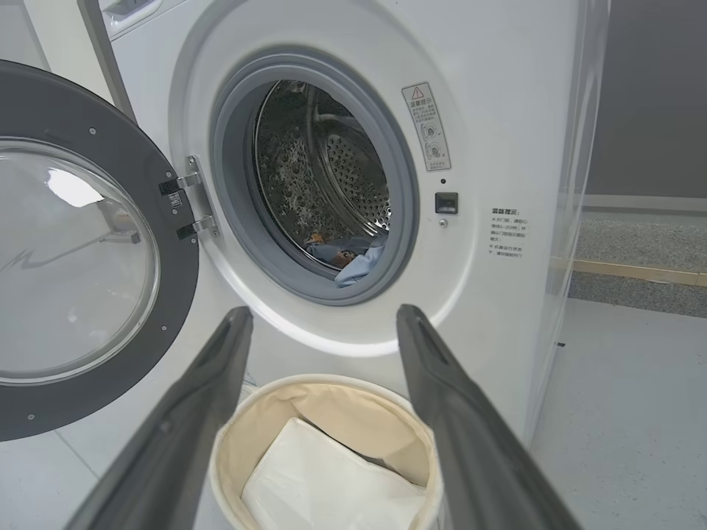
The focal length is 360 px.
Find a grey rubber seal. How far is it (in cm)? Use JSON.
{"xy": [286, 63], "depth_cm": 40.8}
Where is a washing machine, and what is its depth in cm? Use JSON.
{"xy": [345, 142], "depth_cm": 80.3}
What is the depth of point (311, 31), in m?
0.374
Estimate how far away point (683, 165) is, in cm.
91.0
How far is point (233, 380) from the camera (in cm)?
8.8
